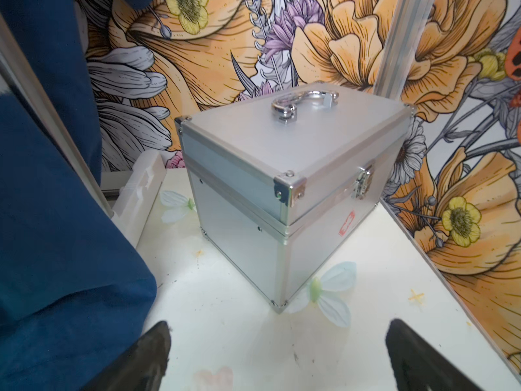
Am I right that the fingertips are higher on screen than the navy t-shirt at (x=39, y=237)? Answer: no
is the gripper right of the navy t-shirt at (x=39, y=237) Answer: yes
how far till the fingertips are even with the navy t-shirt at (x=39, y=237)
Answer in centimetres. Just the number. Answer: 6.8
